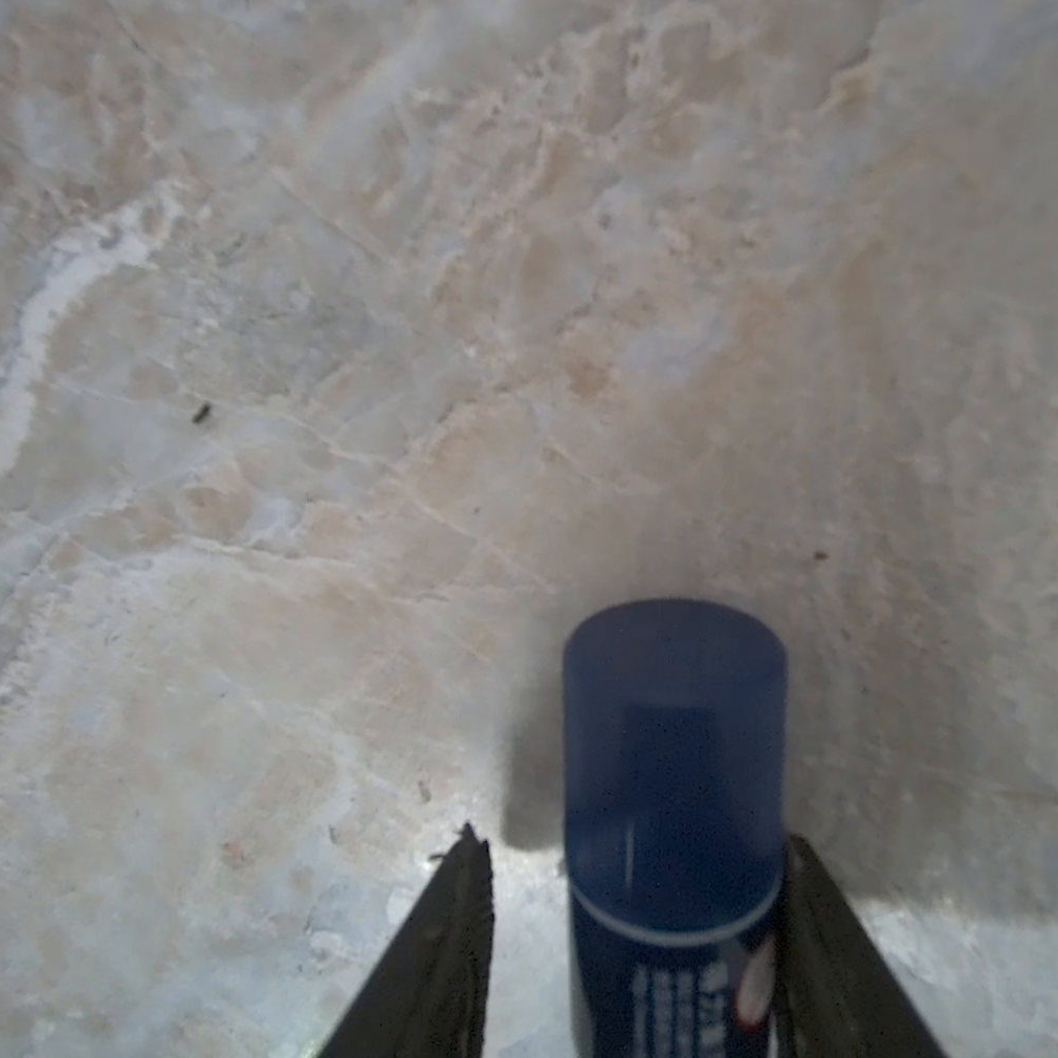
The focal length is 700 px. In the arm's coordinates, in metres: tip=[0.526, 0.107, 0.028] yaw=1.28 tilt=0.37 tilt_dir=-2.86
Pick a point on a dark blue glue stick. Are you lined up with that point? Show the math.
Dark blue glue stick: at (633, 780)
Going straight down, the gripper lands at: (620, 883)
Offset right in the image ≈ 0.005 m
Offset up in the image ≈ 0.023 m
Image right, in the arm's axes = (cos(yaw), sin(yaw)) = (cos(1.28), sin(1.28)) = (0.287, 0.958)
Image up, in the arm's axes = (-sin(yaw), cos(yaw)) = (-0.958, 0.287)
Move = offset right · image right + offset up · image up = 0.005 · (0.287, 0.958) + 0.023 · (-0.958, 0.287) = (-0.021, 0.011) m
Target = tip + move = (0.526, 0.107) + (-0.021, 0.011) = (0.505, 0.118) m
Distance to move = √((-0.021)² + 0.011²) = 0.024 m
Lined up (within 0.02 m)? 0.024 ≥ 0.02, so no
